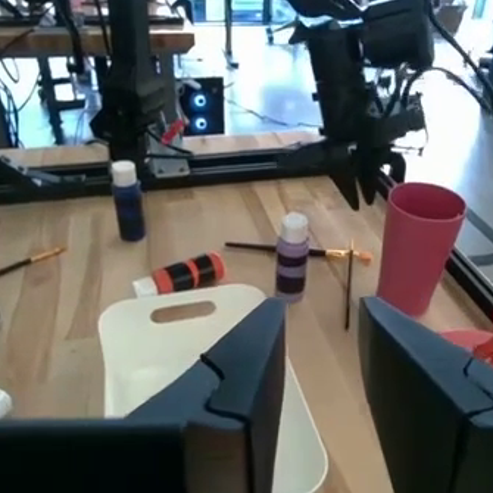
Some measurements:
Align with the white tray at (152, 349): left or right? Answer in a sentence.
In the photo, the white tray is found to the left of the gripper.
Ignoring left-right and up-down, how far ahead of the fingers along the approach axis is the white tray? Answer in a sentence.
The approach depth from the fingertips to the white tray is about 27.2 cm.
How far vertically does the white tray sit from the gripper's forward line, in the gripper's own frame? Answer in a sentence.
The gripper's vertical error to the white tray, expressed in its own frame, is 18.8 cm down.
